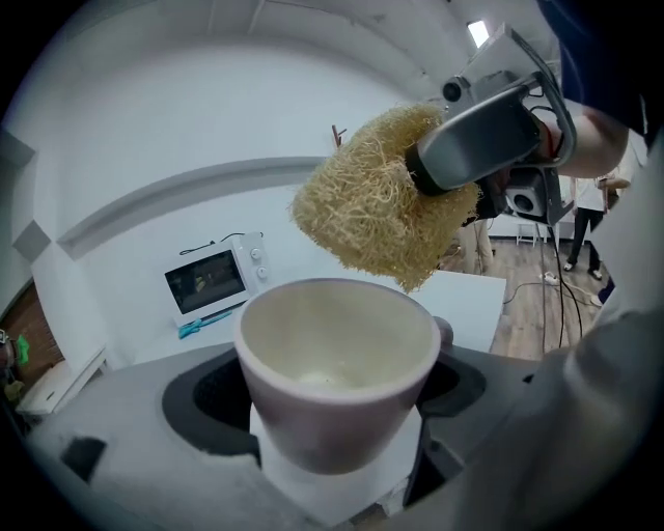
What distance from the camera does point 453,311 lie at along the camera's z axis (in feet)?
0.84

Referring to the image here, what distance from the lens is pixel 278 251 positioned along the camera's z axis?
107.6cm

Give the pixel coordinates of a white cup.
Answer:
(336, 371)

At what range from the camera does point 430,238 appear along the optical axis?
62mm

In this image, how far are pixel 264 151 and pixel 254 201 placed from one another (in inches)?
13.18

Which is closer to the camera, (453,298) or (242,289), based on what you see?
(453,298)

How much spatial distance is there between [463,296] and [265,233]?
1.09 meters

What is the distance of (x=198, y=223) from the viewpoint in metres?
0.79

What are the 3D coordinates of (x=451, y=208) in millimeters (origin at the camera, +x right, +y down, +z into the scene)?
(59, -27, 64)

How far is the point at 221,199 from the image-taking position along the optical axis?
846mm

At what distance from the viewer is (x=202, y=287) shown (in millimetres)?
465

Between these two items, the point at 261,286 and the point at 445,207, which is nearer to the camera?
the point at 445,207

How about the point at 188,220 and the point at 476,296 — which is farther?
the point at 188,220

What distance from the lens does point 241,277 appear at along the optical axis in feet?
1.75

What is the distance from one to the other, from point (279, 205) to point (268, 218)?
126 millimetres

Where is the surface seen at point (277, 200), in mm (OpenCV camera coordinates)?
(-390, -454, 1041)

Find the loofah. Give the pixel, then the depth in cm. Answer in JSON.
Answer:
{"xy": [378, 207], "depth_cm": 5.2}

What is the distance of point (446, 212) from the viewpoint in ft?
0.21
